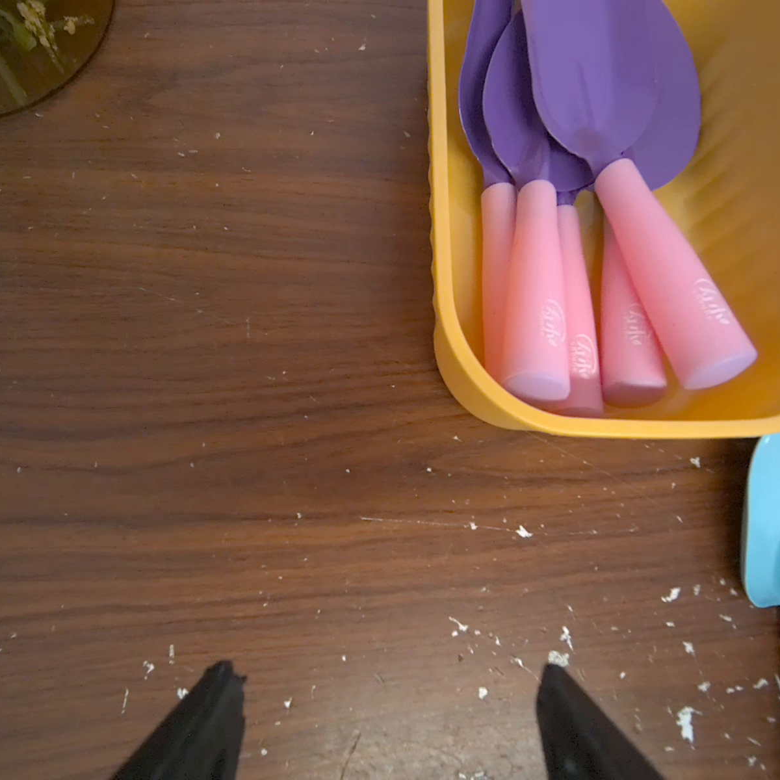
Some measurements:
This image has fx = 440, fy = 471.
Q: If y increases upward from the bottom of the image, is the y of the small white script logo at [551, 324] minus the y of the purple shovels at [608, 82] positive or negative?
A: negative
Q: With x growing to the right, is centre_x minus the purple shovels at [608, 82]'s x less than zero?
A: yes
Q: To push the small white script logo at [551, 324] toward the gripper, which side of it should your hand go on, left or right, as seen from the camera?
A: right
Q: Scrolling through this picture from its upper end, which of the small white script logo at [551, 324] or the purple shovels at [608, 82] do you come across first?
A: the purple shovels
